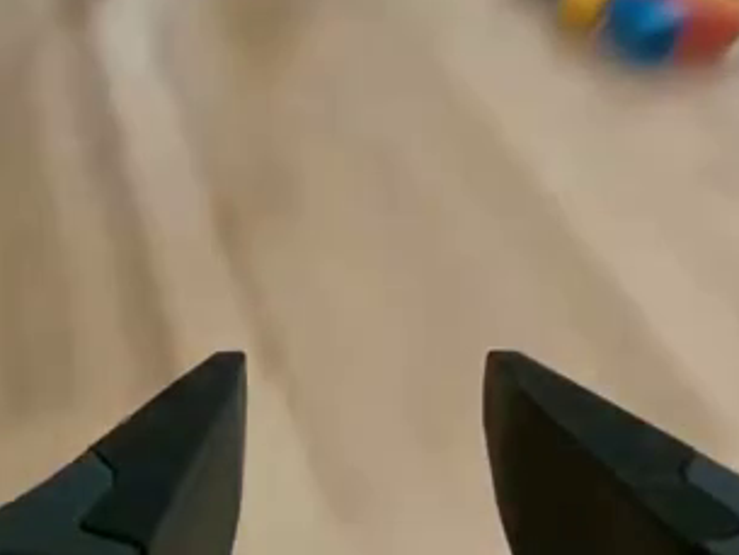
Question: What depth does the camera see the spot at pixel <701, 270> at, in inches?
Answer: roughly 17.8 inches

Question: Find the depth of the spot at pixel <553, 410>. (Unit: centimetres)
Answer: roughly 8.7 centimetres

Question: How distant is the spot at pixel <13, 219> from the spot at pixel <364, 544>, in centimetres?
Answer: roughly 25.2 centimetres

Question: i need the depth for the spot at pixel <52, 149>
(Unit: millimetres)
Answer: roughly 451 millimetres

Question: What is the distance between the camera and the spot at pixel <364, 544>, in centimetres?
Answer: roughly 31.8 centimetres

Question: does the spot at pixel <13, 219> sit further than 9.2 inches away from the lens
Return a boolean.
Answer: true

